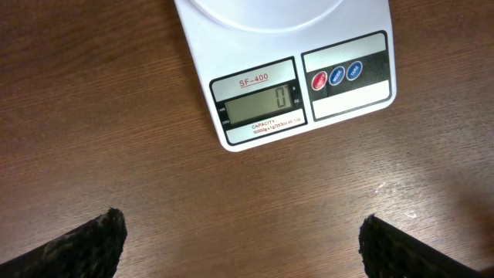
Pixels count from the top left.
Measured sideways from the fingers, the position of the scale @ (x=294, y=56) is 1.4 inches to the right.
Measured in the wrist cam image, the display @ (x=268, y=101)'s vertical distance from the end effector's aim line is 0.4 inches up.
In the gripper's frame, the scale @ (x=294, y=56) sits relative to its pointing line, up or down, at 1.8 inches up.
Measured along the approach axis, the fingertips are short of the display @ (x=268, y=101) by 4.8 inches.
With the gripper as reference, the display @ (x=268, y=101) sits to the right.
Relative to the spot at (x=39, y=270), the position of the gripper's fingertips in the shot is higher.
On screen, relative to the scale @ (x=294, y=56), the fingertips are lower.
